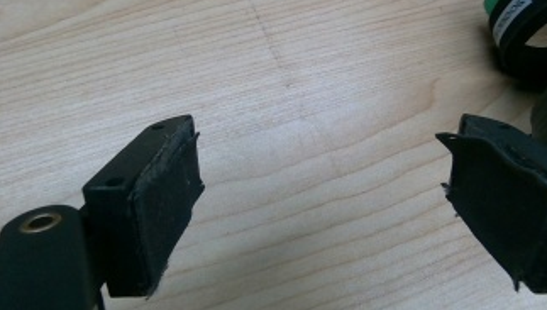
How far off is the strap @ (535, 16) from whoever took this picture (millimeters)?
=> 142 millimeters.
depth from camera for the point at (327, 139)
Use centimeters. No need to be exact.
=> 16 centimeters.
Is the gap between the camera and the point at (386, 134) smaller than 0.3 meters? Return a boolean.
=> True
